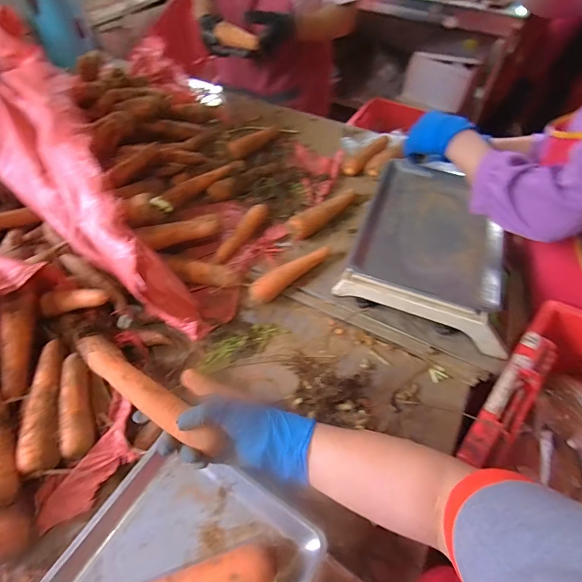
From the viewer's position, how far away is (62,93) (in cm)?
69.7

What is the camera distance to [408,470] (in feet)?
1.139

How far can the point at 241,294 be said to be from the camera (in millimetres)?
719

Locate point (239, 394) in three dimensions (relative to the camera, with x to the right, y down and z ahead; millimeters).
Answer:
(-86, 174, 611)

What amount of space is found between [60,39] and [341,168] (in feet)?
3.364

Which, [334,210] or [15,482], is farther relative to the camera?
[334,210]

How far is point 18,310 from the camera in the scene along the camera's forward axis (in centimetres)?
58.7

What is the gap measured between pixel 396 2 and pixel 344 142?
1765 mm

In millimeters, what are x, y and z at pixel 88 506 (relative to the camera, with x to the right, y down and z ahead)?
(-287, 306, 515)

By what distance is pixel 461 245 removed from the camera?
65.8 centimetres

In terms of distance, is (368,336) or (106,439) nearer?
(106,439)

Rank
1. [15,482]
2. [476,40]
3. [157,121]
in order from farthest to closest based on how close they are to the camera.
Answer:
[476,40]
[157,121]
[15,482]

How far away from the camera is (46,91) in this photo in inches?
27.64

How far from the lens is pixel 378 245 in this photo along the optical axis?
2.083 ft

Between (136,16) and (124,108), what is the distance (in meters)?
0.943

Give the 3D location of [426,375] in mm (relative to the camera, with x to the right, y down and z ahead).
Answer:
(237, 148, 638)

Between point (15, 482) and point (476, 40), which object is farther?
point (476, 40)

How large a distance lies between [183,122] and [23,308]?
0.638 metres

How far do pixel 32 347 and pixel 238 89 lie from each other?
3.389 ft

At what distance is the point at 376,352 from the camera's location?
66.2 centimetres

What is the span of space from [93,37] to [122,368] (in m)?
1.429

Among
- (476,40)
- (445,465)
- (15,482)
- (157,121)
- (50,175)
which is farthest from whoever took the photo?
(476,40)

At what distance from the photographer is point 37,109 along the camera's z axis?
73.1cm
